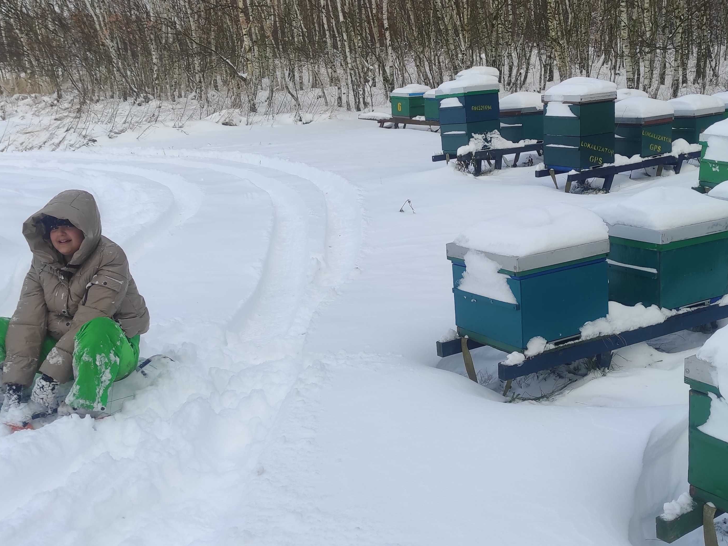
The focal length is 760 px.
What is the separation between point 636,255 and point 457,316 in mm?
1096

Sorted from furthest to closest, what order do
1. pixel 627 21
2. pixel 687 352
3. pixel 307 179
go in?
pixel 627 21 → pixel 307 179 → pixel 687 352

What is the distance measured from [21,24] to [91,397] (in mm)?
23252

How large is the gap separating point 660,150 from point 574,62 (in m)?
10.9

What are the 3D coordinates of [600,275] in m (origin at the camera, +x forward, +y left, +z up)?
(4.04, -1.28, -0.01)

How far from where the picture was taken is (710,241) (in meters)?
4.25

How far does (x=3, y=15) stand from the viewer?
2435 cm

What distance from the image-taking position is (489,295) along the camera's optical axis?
4.02 m

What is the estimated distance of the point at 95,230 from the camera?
4067 millimetres

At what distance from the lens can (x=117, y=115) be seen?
67.5 ft

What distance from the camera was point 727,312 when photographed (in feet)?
14.7

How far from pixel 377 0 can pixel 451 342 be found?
1910 cm

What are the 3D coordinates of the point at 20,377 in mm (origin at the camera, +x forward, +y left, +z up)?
(3929, 1716, -524)

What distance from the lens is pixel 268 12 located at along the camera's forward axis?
21970mm

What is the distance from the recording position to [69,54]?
2339 centimetres

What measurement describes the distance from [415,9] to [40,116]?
10458mm

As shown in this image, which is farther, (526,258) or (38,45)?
(38,45)

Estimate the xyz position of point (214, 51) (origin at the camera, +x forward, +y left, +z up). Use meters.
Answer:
(21.50, 4.15, 6.19)

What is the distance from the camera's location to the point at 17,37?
956 inches

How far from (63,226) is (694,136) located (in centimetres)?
804

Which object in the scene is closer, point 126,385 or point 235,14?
point 126,385

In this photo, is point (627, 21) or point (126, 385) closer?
point (126, 385)

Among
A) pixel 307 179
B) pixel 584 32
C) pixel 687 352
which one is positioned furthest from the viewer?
pixel 584 32
